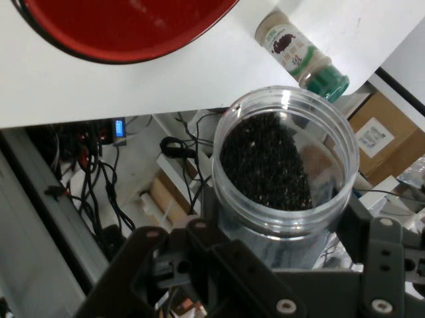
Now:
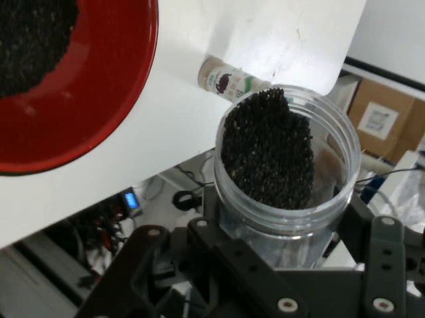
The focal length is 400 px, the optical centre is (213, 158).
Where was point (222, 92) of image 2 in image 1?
[278, 52]
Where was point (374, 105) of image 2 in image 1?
[375, 121]
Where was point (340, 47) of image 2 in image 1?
[381, 53]
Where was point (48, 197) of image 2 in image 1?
[69, 93]
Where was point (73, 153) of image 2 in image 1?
[132, 55]
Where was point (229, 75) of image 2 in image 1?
[292, 37]
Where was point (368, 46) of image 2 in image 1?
[400, 63]
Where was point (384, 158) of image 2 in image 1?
[364, 175]
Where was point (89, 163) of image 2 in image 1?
[122, 74]
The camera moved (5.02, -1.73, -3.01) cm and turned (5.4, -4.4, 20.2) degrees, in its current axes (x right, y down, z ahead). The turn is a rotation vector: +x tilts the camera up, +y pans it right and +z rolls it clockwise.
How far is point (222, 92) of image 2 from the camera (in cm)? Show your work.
Same point in image 1: (278, 52)
Lens distortion: small
Corrected for the turn = (278, 52) rotated by (-5.4, 4.4, -20.2) degrees = (274, 69)
Parallax in x = 274 - 222 = 52 px
Pixels from centre = 274 - 213 = 61 px
Depth = (focal length × move right - pixels from centre × move ahead) / parallax = (400 × 5.02 - 61 × (-3.01)) / 52 = (2008 - (-183.61)) / 52 = 2191.61 / 52 = 42.1 cm
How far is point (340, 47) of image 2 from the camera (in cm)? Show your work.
Same point in image 1: (381, 53)
Lens distortion: small
Corrected for the turn = (381, 53) rotated by (-5.4, 4.4, -20.2) degrees = (372, 32)
Parallax in x = 372 - 340 = 32 px
Pixels from centre = 372 - 213 = 159 px
Depth = (focal length × move right - pixels from centre × move ahead) / parallax = (400 × 5.02 - 159 × (-3.01)) / 32 = (2008 - (-478.59)) / 32 = 2486.59 / 32 = 77.7 cm
